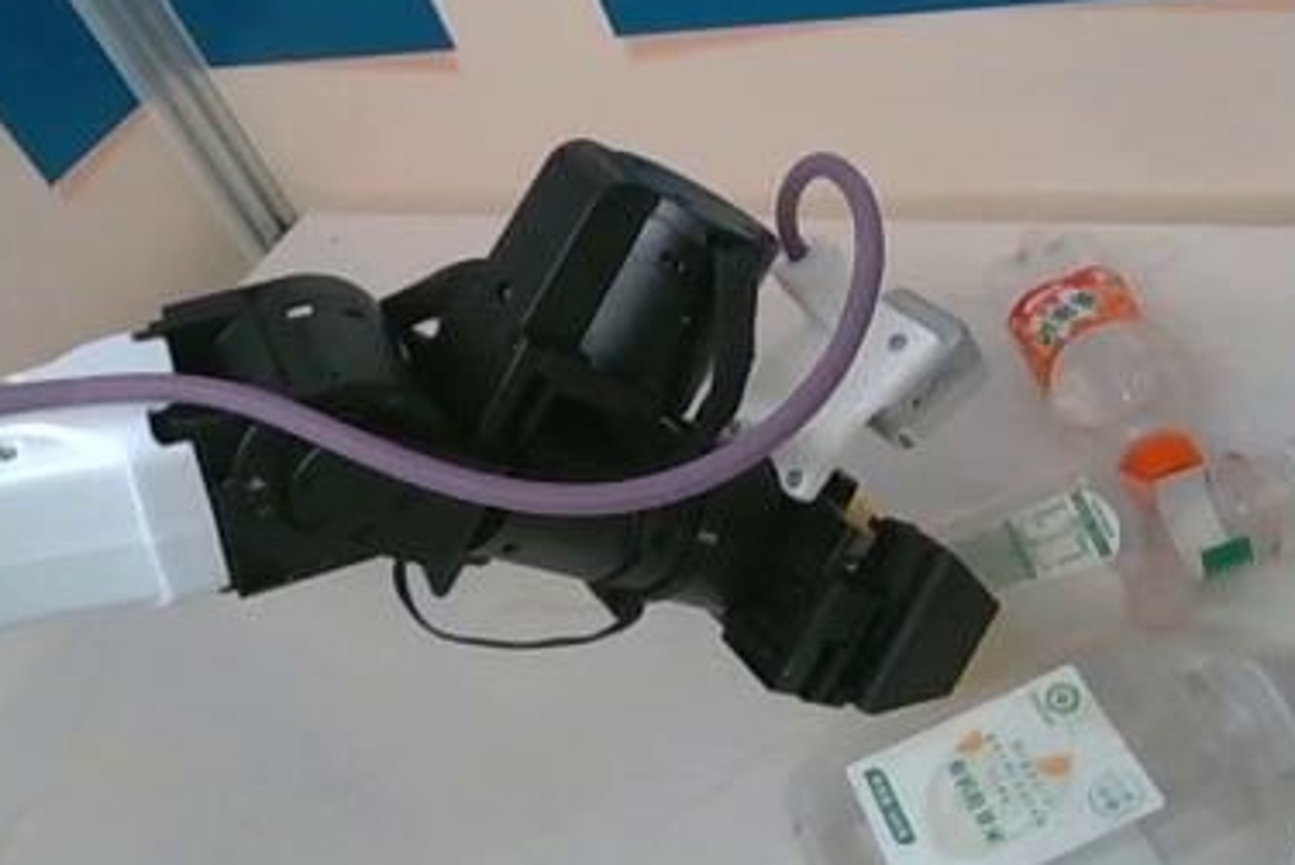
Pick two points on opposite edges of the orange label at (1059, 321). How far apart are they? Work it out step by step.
Real size ≈ 5.5 cm
Endpoints: (1019, 354), (1116, 277)
Size in the image = sqrt((1116 - 1019)^2 + (354 - 277)^2) = 124 px
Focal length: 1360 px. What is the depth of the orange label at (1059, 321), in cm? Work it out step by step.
Distance = focal length * real size / size in the image = 1360 * 5.5 / 124 = 60.3 cm
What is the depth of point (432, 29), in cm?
85.3
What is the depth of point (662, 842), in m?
0.530
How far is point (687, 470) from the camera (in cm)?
35.6
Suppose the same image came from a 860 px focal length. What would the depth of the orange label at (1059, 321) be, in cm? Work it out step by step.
Distance = focal length * real size / size in the image = 860 * 5.5 / 124 = 38.1 cm
